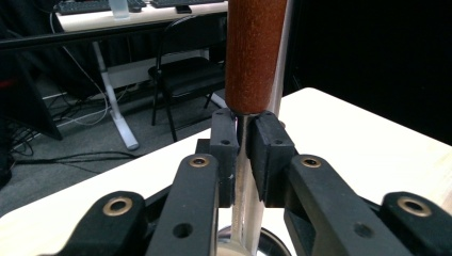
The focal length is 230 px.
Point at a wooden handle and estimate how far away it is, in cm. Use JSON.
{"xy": [255, 15], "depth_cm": 7.8}
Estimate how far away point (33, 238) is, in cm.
34.3
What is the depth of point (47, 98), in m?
1.963
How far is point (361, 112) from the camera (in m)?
0.628
